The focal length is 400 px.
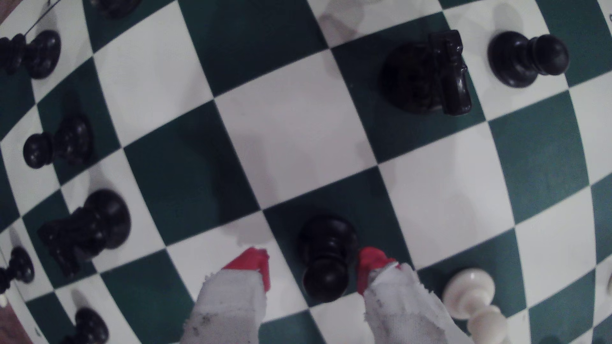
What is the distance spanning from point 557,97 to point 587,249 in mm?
63

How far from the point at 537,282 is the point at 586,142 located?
0.182 ft

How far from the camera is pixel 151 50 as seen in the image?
0.361ft

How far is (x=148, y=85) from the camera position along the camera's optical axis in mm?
112

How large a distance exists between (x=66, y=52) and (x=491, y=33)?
0.494 ft

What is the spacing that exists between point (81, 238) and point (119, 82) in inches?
2.09

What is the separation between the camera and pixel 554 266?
4.74 inches

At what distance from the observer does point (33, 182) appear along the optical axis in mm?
121

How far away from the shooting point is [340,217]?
117 mm

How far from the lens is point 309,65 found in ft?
0.361

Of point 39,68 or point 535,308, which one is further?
point 535,308

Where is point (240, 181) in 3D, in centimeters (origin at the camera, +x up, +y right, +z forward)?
(0.0, -2.4, 11.7)

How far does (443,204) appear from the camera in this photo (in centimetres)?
11.7

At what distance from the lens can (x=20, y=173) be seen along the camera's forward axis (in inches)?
4.74

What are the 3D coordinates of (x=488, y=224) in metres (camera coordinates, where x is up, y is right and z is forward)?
(-0.014, 0.054, 0.118)

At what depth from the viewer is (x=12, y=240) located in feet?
0.419

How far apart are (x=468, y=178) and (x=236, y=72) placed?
7.7 centimetres

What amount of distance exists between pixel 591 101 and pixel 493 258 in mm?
70

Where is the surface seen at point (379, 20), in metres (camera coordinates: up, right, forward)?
(0.047, 0.017, 0.107)
